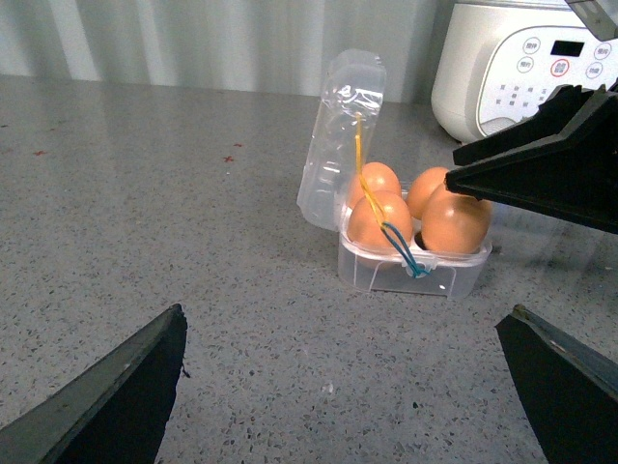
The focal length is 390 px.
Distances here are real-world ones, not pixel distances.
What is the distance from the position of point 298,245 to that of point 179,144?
25.8cm

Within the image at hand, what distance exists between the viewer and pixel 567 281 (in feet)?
0.924

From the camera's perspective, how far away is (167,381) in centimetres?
8.9

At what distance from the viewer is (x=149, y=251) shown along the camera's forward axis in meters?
0.284

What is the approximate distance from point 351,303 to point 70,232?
0.735ft

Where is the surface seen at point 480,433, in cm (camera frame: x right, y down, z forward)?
(8.0, 9.1, 17.8)

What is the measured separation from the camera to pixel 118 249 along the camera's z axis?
0.284 meters

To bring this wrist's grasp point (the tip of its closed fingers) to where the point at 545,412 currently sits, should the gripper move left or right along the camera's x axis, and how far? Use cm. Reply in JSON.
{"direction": "right", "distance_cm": 4.4}

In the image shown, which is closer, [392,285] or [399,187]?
[392,285]

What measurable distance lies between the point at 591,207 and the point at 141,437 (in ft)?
0.686

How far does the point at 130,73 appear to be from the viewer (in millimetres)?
725

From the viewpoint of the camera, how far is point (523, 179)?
0.194m

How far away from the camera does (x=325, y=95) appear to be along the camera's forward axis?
0.194 metres

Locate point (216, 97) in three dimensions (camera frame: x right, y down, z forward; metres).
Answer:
(-0.164, -0.251, 0.687)

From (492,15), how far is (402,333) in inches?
15.37

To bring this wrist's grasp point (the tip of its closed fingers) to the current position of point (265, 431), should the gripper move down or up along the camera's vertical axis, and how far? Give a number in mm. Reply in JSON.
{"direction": "down", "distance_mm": 66}

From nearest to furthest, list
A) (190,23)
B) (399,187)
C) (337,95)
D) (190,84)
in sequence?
1. (337,95)
2. (399,187)
3. (190,23)
4. (190,84)

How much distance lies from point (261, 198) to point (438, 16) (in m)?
0.506

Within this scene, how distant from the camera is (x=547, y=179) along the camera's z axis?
188 millimetres

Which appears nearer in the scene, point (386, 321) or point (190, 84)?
point (386, 321)

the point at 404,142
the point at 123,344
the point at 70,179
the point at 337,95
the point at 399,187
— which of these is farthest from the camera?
the point at 404,142

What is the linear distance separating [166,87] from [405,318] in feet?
2.215

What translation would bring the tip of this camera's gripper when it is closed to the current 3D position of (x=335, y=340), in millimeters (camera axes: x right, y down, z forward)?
(7, 38, 119)

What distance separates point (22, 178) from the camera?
37.4cm

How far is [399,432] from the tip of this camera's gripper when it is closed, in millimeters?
107

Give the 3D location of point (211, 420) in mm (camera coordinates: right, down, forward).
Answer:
(-44, 84, 177)
